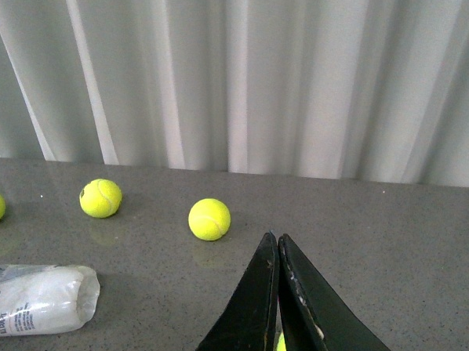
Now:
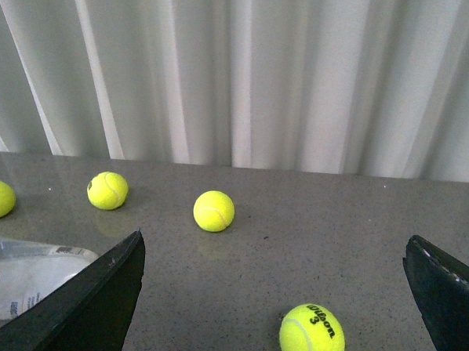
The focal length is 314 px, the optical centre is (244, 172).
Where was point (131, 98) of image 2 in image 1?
[125, 102]
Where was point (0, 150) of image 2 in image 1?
out of view
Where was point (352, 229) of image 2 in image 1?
[351, 237]
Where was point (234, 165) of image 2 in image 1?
[231, 170]
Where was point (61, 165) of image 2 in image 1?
[54, 171]
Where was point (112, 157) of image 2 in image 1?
[106, 162]
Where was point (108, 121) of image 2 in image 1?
[102, 126]
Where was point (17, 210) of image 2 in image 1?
[7, 218]
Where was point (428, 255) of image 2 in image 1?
on the gripper
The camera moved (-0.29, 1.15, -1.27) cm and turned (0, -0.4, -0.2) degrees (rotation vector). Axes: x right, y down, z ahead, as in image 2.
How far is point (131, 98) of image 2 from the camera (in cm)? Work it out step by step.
Same point in image 1: (125, 102)
Lens distortion: small
Without the rotation = (125, 102) rotated by (0, 0.4, 0.2) degrees = (128, 102)
Shift in y = 102 - 98 = 4 px, too small to triangulate
Depth ≈ 68.6 cm
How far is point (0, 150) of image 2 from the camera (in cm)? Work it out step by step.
Same point in image 1: out of view, so can't triangulate
Depth ≈ 76.3 cm
